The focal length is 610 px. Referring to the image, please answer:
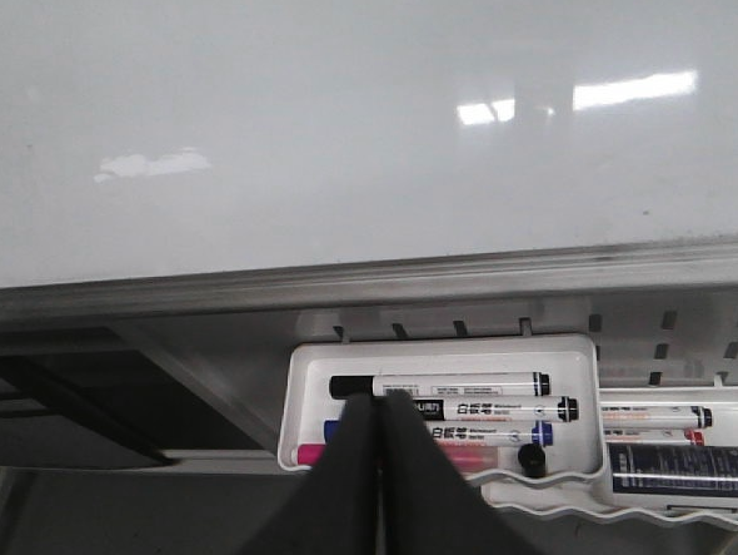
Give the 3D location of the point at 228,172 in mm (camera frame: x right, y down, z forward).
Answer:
(-63, -47, 274)

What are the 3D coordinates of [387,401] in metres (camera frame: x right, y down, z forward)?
(0.003, 0.022, 0.108)

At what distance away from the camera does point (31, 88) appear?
287mm

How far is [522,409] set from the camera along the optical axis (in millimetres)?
378

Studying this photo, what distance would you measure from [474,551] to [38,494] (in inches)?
59.13

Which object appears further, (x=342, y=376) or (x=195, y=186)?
(x=342, y=376)

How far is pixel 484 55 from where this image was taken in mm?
232

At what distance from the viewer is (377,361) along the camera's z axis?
1.376 ft

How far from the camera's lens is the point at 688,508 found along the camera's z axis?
0.38 meters

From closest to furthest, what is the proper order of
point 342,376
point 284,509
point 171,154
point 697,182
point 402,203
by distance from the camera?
point 284,509
point 697,182
point 402,203
point 171,154
point 342,376

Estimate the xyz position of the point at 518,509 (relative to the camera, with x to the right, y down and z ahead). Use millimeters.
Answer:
(95, 146, 389)

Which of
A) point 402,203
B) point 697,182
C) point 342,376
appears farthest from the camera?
point 342,376

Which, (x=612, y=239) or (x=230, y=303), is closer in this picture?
(x=612, y=239)

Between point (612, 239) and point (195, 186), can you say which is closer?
point (612, 239)

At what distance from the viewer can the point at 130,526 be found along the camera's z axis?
122.4 cm

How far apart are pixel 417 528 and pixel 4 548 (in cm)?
149.6

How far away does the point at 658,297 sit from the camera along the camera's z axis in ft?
0.81

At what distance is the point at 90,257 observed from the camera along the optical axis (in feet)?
1.01

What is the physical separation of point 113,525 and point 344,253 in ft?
3.93

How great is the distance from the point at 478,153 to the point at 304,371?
0.24 metres

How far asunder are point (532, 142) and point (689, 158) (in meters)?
0.06

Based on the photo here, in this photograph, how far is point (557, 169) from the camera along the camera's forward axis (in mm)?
236

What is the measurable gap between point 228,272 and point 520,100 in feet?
0.49
